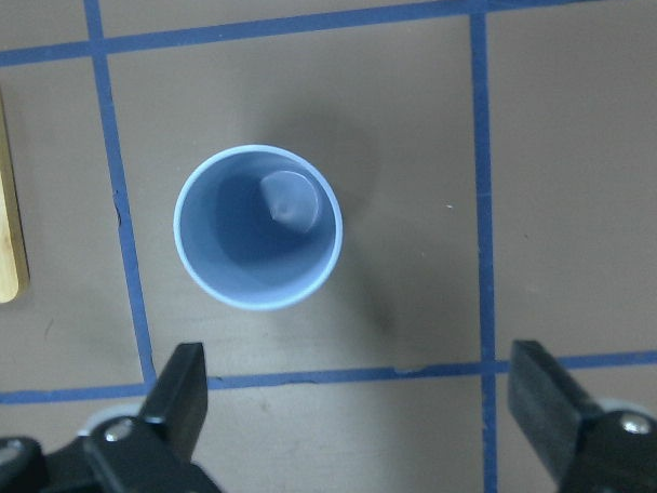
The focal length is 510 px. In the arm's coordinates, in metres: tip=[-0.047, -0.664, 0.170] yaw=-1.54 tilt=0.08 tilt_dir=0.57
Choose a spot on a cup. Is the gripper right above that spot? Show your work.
Cup: pixel (259, 217)
Where the gripper would land: (354, 252)
Error right in the image ≈ -0.063 m
Error up in the image ≈ 0.024 m
Image right, in the arm's axes = (cos(yaw), sin(yaw)) = (cos(-1.54), sin(-1.54)) = (0.031, -1.000)
Image up, in the arm's axes = (-sin(yaw), cos(yaw)) = (1.000, 0.031)
Move = error right × image right + error up × image up = -0.063 × (0.031, -1.000) + 0.024 × (1.000, 0.031) = (0.022, 0.064) m
New position = tip + move = (-0.047, -0.664) + (0.022, 0.064) = (-0.025, -0.600) m
Distance to move = √(0.022² + 0.064²) = 0.068 m
Lined up (within 0.02 m)? 0.068 ≥ 0.02, so no
